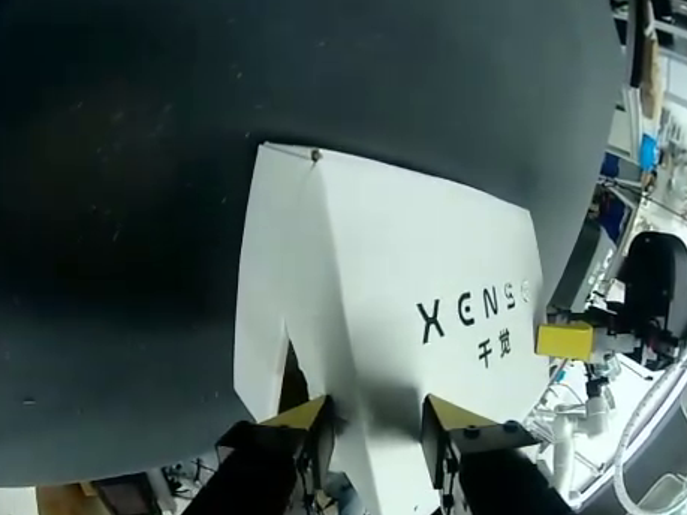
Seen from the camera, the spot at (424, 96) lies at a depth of 16.5 centimeters.
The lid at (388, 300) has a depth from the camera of 10.7 centimeters.
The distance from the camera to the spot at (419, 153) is 18.2 centimeters.
